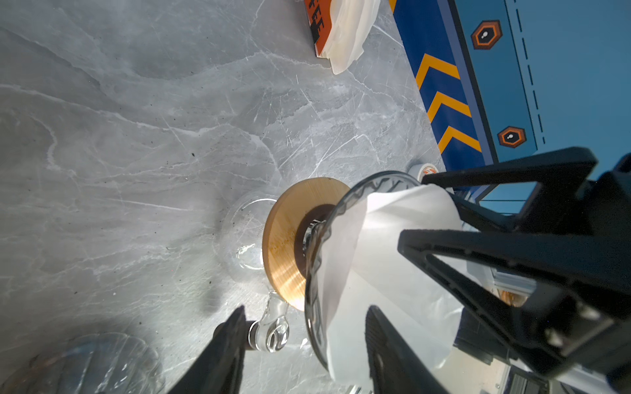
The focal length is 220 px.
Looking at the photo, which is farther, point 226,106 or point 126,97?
point 226,106

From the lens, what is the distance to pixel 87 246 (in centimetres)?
19.2

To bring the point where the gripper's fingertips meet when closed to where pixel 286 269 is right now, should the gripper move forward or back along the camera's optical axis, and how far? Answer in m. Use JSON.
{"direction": "forward", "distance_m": 0.064}

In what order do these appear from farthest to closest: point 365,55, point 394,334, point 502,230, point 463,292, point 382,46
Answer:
point 382,46 > point 365,55 > point 502,230 > point 463,292 > point 394,334

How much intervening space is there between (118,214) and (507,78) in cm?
63.3

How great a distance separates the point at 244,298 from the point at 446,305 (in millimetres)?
210

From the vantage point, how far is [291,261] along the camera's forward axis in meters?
0.16

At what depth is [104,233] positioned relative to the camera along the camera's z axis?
19.8 cm

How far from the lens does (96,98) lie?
19.7 centimetres

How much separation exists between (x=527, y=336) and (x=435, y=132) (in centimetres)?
55.8

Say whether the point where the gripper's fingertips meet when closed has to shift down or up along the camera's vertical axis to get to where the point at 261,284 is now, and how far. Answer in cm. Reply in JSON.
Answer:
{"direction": "down", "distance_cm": 5.6}

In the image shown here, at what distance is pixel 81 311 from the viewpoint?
18.9cm

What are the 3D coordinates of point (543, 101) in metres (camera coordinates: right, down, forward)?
(0.430, -0.155, 0.402)

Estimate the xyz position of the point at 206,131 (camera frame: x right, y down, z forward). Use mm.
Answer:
(-111, -63, 245)

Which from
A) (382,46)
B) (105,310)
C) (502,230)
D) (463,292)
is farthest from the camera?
(382,46)

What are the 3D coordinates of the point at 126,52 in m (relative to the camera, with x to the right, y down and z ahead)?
(-0.172, -0.124, 0.209)

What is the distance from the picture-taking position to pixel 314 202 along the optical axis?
0.17 metres

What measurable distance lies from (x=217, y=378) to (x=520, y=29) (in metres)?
0.58

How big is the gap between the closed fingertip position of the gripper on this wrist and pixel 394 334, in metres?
0.04

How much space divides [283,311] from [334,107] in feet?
0.91

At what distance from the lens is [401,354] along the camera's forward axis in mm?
68

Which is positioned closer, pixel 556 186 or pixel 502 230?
pixel 556 186

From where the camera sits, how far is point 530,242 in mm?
91

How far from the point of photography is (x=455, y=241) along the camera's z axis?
0.10 meters

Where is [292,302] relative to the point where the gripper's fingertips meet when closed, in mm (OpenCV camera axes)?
(-10, 23, 65)

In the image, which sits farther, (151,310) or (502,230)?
(151,310)

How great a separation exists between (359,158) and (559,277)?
29.9 centimetres
